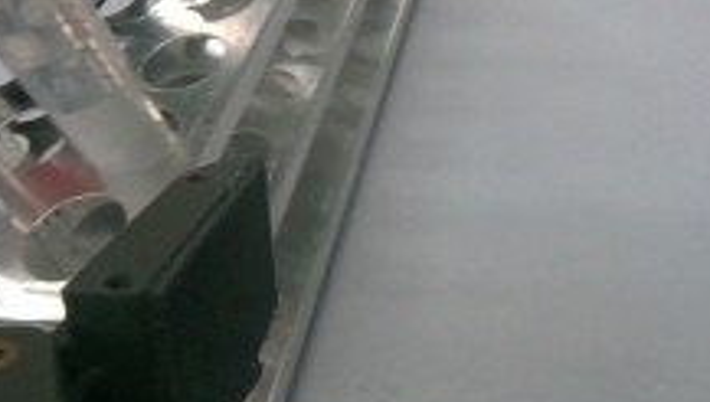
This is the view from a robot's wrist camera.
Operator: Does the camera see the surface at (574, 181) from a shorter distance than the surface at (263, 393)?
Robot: no
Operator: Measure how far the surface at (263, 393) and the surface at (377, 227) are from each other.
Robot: 0.064 m
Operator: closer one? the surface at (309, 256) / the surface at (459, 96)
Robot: the surface at (309, 256)
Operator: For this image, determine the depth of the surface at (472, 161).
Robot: 0.222 m
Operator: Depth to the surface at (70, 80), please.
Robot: 0.128 m
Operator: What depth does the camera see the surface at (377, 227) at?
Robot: 0.214 m
